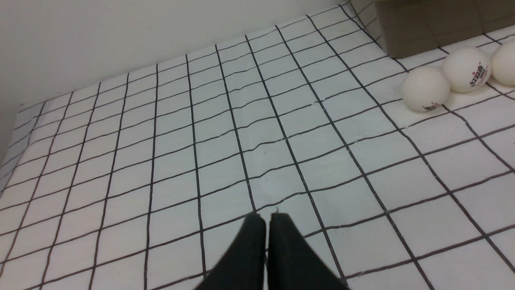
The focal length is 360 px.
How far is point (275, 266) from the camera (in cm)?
9.2
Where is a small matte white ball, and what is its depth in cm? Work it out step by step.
Pixel: (426, 87)
Edges: (412, 71), (437, 107)
Apparent size = sqrt((437 - 412)^2 + (107 - 71)^2) = 44 px
Real size: about 4.0 cm
Depth = focal length * real size / apparent size = 360 * 4.0 / 44 = 32.7 cm
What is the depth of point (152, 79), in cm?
53.6
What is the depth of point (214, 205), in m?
0.324
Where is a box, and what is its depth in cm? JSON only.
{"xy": [412, 26], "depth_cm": 37.3}
